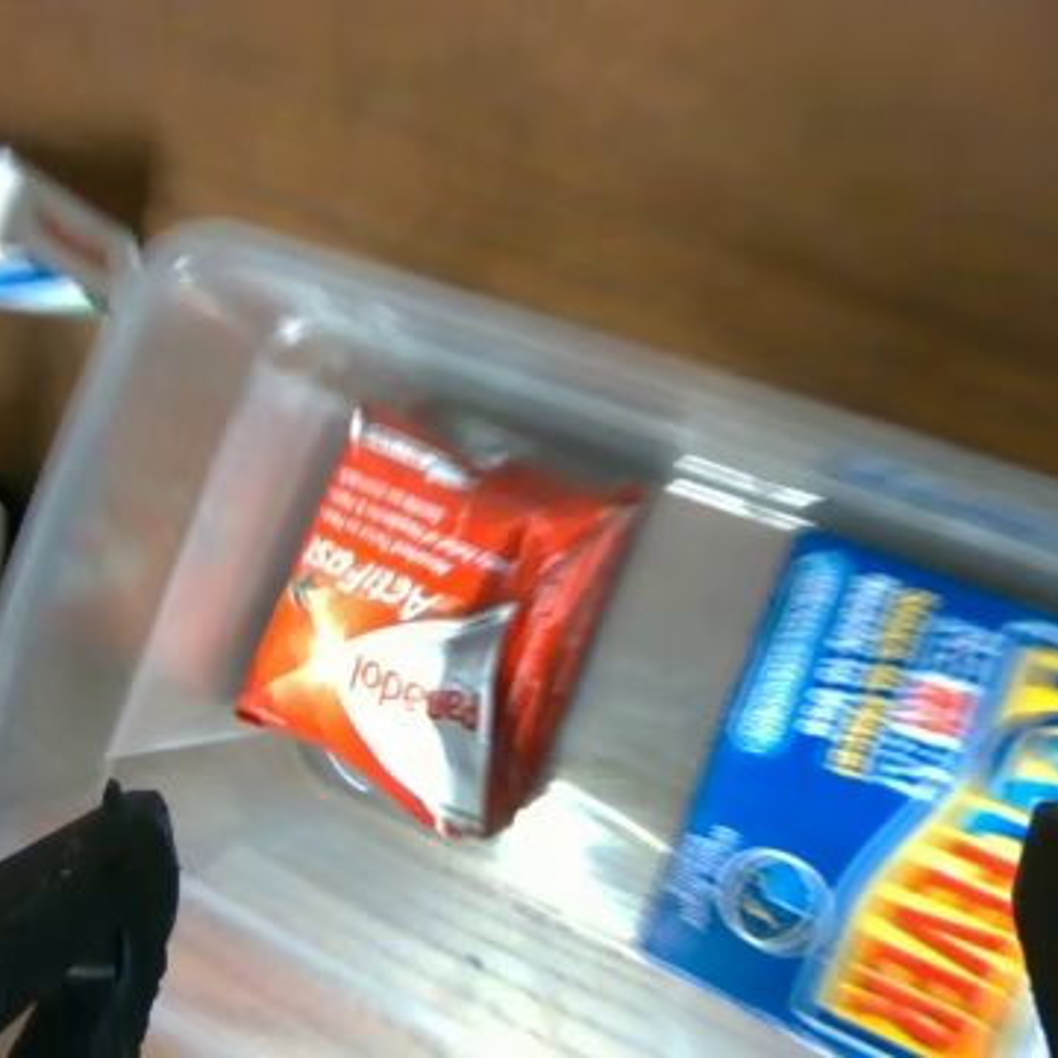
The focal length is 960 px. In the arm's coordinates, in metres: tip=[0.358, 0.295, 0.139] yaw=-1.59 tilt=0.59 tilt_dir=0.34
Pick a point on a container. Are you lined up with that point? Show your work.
Container: pixel (377, 938)
Spot straight below the gripper: (718, 746)
Error right in the image ~ -0.096 m
Error up in the image ~ -0.059 m
Image right, in the arm's axes = (cos(yaw), sin(yaw)) = (cos(-1.59), sin(-1.59)) = (-0.019, -1.000)
Image up, in the arm's axes = (-sin(yaw), cos(yaw)) = (1.000, -0.019)
Move = error right * image right + error up * image up = -0.096 * (-0.019, -1.000) + (-0.059) * (1.000, -0.019) = (-0.057, 0.097) m
New position = tip + move = (0.358, 0.295) + (-0.057, 0.097) = (0.301, 0.392) m
Length of the move = sqrt((-0.057)**2 + 0.097**2) = 0.113 m
Lined up (within 0.02 m)? 0.113 >= 0.02, so no
